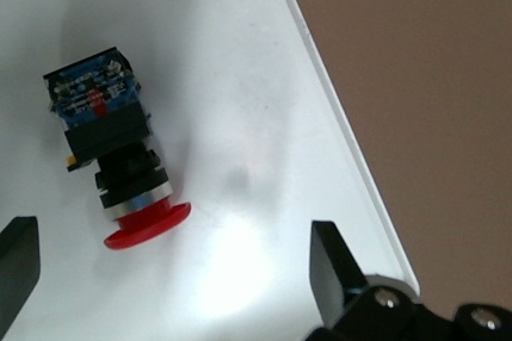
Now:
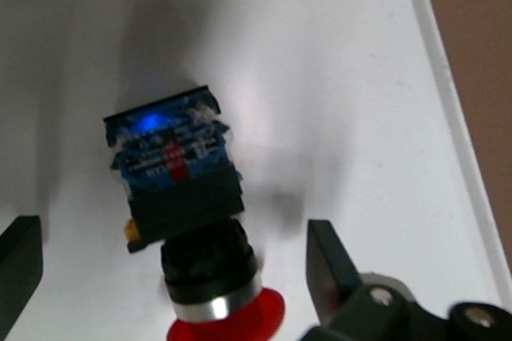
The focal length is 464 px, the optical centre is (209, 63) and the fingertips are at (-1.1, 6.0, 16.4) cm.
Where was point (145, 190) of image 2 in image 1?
[75, 124]
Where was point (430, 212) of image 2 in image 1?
[308, 139]
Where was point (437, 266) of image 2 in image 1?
[319, 181]
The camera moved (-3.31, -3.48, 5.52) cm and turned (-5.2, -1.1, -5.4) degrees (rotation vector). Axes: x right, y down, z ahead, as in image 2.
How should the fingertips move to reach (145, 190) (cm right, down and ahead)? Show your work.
Match in image 1: (75, 124)
Lens distortion: small
Without the rotation = (75, 124) rotated by (5.2, 1.1, 5.4) degrees = (82, 69)
Shift in y = 69 - 190 = -121 px
Pixels from centre = 69 - 63 = 6 px
Depth = (focal length × move down - pixels from centre × move ahead) / shift = (464 × (-3.48) - 6 × 5.52) / (-121) = (-1614.72 - 33.12) / (-121) = -1647.84 / (-121) = 13.6 cm
Right of the camera = (x - centre x) × depth / focal length = (145 - 209) × 13.6 / 464 = -1.9 cm
Down from the camera = (y - centre y) × depth / focal length = (190 - 63) × 13.6 / 464 = 3.7 cm
Offset = (right, down, depth) - fingertips = (-1.9, 3.7, 13.6) - (-1.1, 6.0, 16.4) = (-0.8, -2.3, -2.8) cm
Would the fingertips close on that exact spot? no
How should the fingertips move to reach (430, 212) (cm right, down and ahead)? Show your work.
Match in image 1: (308, 139)
Lens distortion: small
Without the rotation = (308, 139) rotated by (5.2, 1.1, 5.4) degrees = (311, 106)
Shift in x = 311 - 430 = -119 px
Pixels from centre = 311 - 209 = 102 px
Depth = (focal length × move right - pixels from centre × move ahead) / shift = (464 × (-3.31) - 102 × 5.52) / (-119) = (-1535.84 - 563.04) / (-119) = -2098.88 / (-119) = 17.6 cm
Right of the camera = (x - centre x) × depth / focal length = (430 - 209) × 17.6 / 464 = 8.4 cm
Down from the camera = (y - centre y) × depth / focal length = (212 - 63) × 17.6 / 464 = 5.7 cm
Offset = (right, down, depth) - fingertips = (8.4, 5.7, 17.6) - (-1.1, 6.0, 16.4) = (9.5, -0.3, 1.2) cm
Would the fingertips close on that exact spot? no
